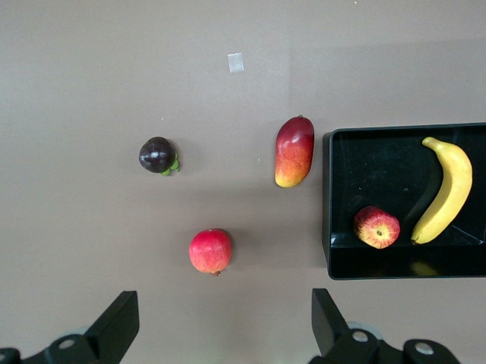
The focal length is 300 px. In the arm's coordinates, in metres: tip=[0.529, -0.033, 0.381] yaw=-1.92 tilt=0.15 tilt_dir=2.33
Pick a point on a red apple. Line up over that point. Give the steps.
Red apple: at (377, 227)
Spot straight below the gripper: (253, 172)
Error right in the image ≈ 0.208 m
Error up in the image ≈ -0.086 m
Image right, in the arm's axes = (cos(yaw), sin(yaw)) = (cos(-1.92), sin(-1.92)) = (-0.342, -0.940)
Image up, in the arm's axes = (-sin(yaw), cos(yaw)) = (0.940, -0.342)
Move = error right · image right + error up · image up = 0.208 · (-0.342, -0.940) + (-0.086) · (0.940, -0.342) = (-0.152, -0.166) m
Goal = tip + move = (0.529, -0.033) + (-0.152, -0.166) = (0.377, -0.199) m
Distance to move = √((-0.152)² + (-0.166)²) = 0.225 m
Lined up already (within 0.02 m)? 0.225 ≥ 0.02, so no
